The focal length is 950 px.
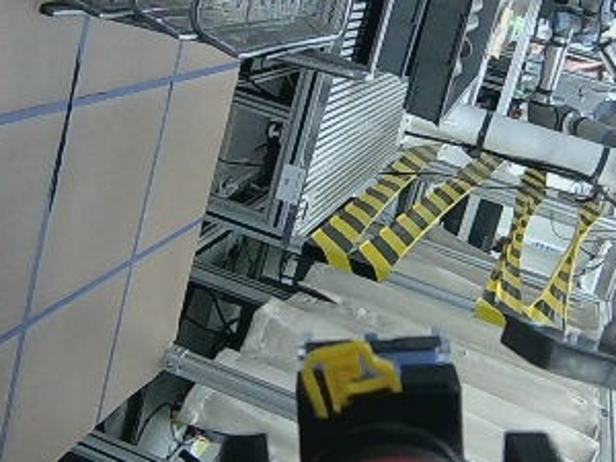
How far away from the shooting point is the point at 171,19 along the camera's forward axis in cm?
76.0

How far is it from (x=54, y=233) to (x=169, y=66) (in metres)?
0.251

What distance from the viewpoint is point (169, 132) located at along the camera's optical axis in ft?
3.875

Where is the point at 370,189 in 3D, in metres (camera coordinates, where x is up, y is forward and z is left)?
(0.111, 2.557, -0.168)

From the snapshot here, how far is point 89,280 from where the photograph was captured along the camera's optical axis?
111.1 centimetres

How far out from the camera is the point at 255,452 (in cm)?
15.0

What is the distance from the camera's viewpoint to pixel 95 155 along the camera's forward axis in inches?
39.57

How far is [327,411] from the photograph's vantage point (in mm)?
168

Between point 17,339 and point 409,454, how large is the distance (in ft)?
2.937

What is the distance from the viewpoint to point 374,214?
2.382m

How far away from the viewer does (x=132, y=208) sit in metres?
1.158

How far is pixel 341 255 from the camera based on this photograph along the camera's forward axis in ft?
7.020

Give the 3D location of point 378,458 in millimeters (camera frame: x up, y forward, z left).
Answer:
(-34, 147, -11)

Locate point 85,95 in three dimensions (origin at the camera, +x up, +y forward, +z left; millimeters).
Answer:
(135, 937, 221)
